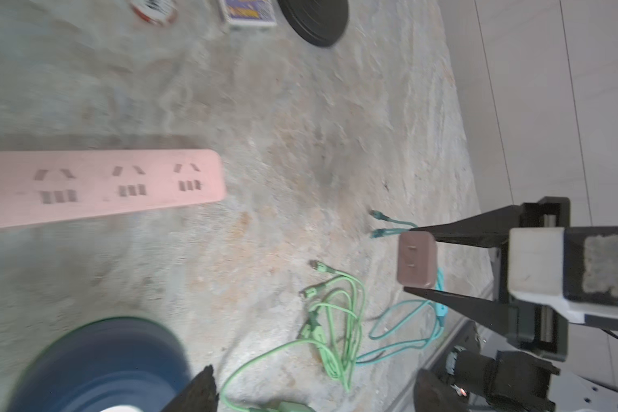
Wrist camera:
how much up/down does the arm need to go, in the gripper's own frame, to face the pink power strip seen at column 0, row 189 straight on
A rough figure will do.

up 32 mm

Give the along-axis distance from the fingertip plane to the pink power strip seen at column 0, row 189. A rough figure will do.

94 mm

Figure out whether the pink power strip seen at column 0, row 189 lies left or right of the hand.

left

